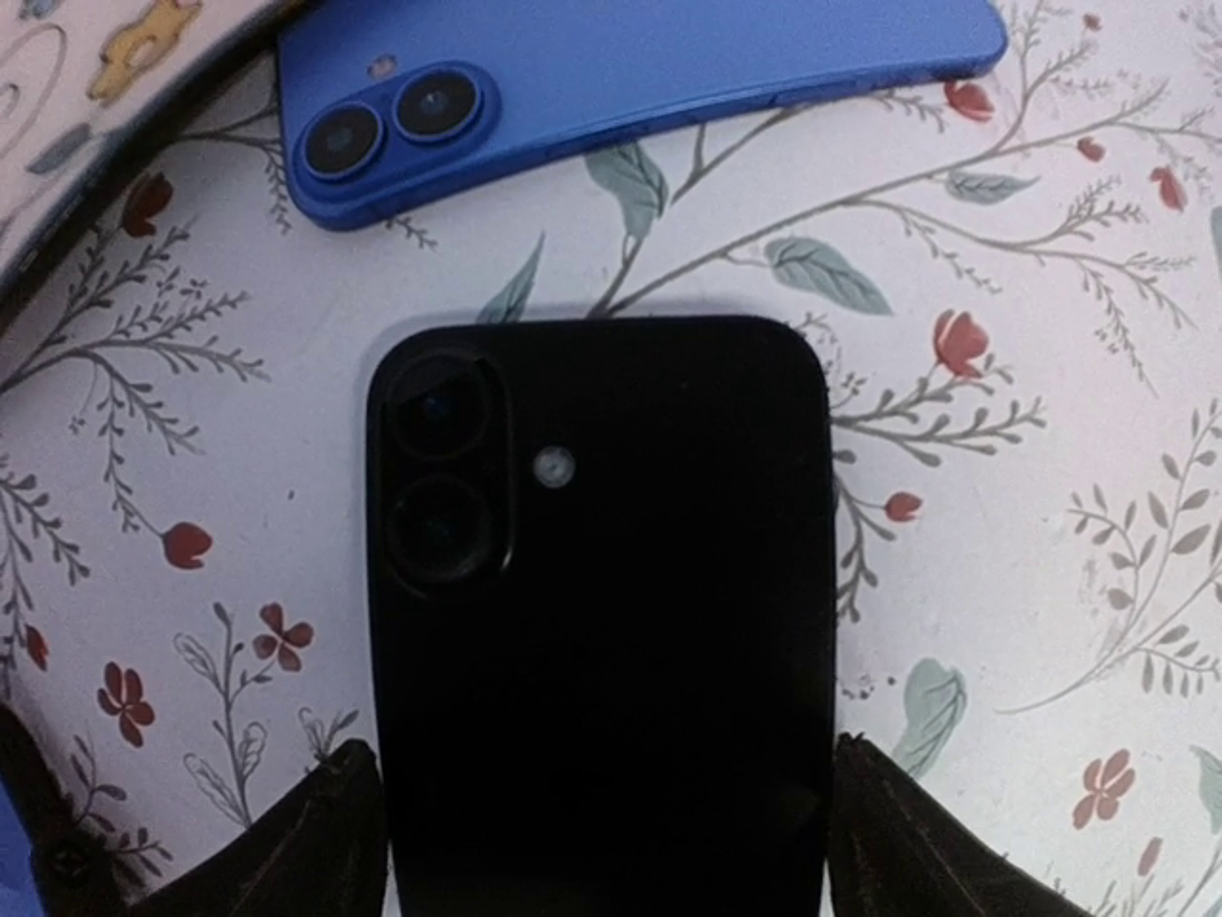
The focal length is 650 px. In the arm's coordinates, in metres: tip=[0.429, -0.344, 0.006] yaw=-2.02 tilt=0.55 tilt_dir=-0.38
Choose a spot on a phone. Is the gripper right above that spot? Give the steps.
Phone: at (600, 545)
Where the gripper would land: (607, 779)
Offset right in the image: about -0.001 m
Offset up in the image: about 0.038 m
Image right, in the arm's axes = (cos(yaw), sin(yaw)) = (cos(-2.02), sin(-2.02)) = (-0.434, -0.901)
Image up, in the arm's axes = (-sin(yaw), cos(yaw)) = (0.901, -0.434)
Move = offset right * image right + offset up * image up = -0.001 * (-0.434, -0.901) + 0.038 * (0.901, -0.434) = (0.035, -0.016) m
Target = tip + move = (0.429, -0.344) + (0.035, -0.016) = (0.464, -0.360) m
Length of the move = sqrt(0.035^2 + (-0.016)^2) = 0.038 m
Lined up (within 0.02 m)? 0.038 >= 0.02, so no
